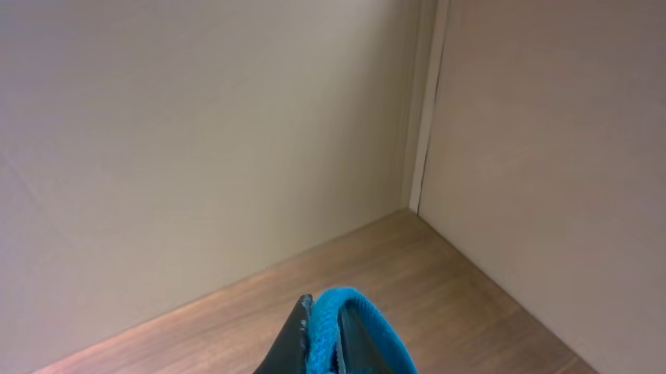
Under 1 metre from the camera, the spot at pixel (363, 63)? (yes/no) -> Yes.
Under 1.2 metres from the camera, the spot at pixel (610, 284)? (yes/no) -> Yes.
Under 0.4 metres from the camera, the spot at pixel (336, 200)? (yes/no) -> No.
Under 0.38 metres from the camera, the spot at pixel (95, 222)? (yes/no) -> No.
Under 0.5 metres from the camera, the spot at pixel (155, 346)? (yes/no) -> No.
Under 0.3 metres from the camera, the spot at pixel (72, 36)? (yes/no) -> No.
